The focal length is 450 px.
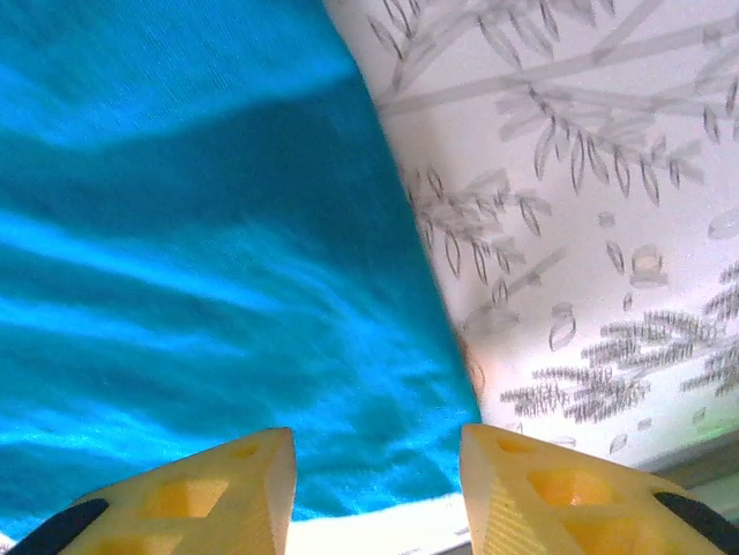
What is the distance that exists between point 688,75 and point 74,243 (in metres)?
0.13

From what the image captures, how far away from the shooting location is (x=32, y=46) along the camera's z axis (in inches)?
3.25

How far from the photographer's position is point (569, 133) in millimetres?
84

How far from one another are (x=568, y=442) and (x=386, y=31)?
10.9 centimetres

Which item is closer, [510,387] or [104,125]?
[104,125]

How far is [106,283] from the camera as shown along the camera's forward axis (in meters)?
0.11

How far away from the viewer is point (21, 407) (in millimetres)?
127

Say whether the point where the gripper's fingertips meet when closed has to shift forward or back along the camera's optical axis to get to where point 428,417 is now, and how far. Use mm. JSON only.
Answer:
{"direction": "forward", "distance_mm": 25}

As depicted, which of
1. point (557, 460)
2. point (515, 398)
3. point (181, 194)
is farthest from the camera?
point (515, 398)

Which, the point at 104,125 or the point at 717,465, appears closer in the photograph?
the point at 104,125

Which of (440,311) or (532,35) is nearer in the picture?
(532,35)

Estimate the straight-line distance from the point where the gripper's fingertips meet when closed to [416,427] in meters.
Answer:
0.03

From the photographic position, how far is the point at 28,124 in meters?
0.09

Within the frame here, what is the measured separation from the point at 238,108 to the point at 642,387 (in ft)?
0.37

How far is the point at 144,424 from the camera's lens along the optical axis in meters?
0.13

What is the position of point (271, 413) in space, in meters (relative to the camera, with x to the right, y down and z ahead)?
(-0.028, 0.037, 0.123)

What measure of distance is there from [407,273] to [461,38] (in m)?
0.05

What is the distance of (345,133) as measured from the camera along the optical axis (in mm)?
87

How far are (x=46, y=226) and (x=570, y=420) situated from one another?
0.445 feet

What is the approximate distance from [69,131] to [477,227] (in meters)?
0.09

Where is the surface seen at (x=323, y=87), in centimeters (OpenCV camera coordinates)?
(-0.9, -3.5, 8.4)

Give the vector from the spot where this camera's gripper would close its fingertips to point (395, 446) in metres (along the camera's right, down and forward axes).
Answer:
(0.005, 0.011, 0.031)

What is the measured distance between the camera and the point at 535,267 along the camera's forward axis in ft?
0.32

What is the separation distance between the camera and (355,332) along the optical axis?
10.8 centimetres

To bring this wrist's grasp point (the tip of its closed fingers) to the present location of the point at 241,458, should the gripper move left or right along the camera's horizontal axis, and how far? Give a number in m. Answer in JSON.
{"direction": "left", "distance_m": 0.024}

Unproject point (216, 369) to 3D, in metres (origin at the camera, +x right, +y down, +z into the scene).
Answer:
(-0.041, 0.024, 0.118)

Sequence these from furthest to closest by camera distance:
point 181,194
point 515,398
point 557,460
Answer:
1. point 515,398
2. point 181,194
3. point 557,460
